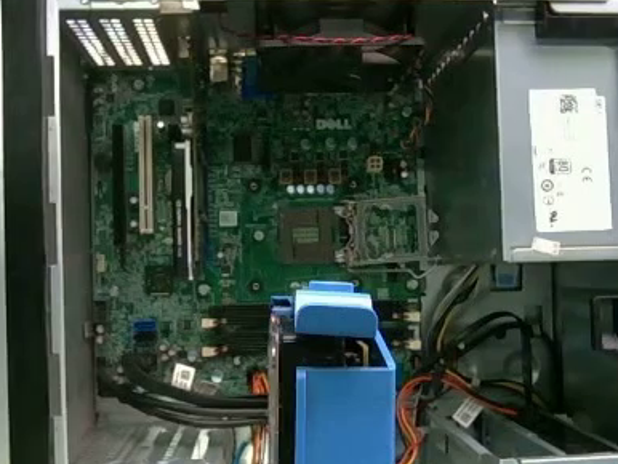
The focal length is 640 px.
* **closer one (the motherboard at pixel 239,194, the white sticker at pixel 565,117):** the white sticker
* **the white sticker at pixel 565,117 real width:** 4.1 centimeters
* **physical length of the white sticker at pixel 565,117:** 7.7 centimeters
